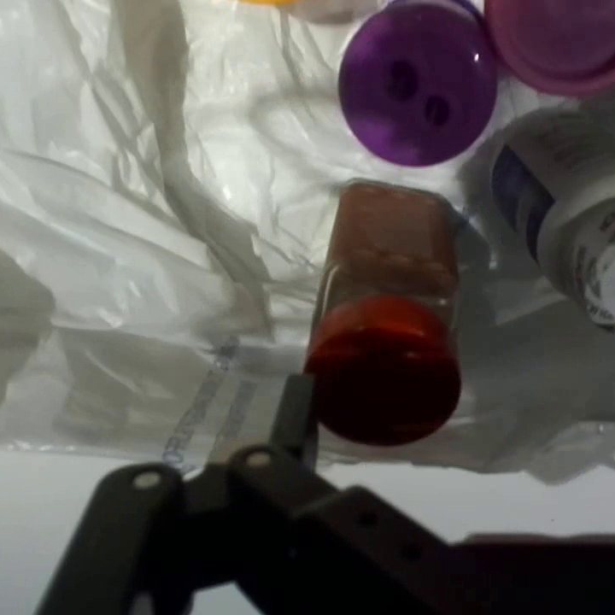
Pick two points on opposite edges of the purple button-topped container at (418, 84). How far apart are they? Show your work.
True size: about 4.5 cm
Edge pixels: (338, 83), (497, 83)
Size in pixels = 497 - 338 = 159 px
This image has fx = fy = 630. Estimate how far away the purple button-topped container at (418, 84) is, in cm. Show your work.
Depth = focal length * true size / size in pixels = 630 * 4.5 / 159 = 17.8 cm
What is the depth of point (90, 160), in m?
0.205
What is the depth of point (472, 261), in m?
0.255
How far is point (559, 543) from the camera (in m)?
0.096
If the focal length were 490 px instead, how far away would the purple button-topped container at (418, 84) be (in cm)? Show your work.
Depth = focal length * true size / size in pixels = 490 * 4.5 / 159 = 13.9 cm
